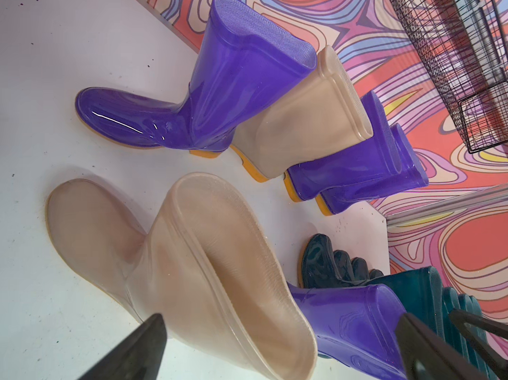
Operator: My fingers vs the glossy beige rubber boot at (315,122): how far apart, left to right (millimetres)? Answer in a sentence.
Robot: To be in line with the glossy beige rubber boot at (315,122), the fingertips should slide 64 mm to the right.
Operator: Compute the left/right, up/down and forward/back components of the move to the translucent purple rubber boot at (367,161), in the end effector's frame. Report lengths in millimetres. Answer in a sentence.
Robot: In gripper coordinates, the offset from the fingertips to the translucent purple rubber boot at (367,161) is 171 mm to the right, 67 mm down and 377 mm forward.
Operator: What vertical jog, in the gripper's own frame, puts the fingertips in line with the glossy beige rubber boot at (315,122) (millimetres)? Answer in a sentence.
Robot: To bring the jaws onto the glossy beige rubber boot at (315,122) vertically in the wrist view, the gripper should travel 5 mm up.
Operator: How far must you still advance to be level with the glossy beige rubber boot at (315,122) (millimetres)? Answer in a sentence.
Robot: The approach-axis offset between the TCP and the glossy beige rubber boot at (315,122) is 371 mm.
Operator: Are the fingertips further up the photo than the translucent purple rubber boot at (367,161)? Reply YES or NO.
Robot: NO.
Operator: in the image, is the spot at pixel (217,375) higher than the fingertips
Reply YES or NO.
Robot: NO.
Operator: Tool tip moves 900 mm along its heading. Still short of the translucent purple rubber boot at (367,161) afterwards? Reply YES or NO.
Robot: NO
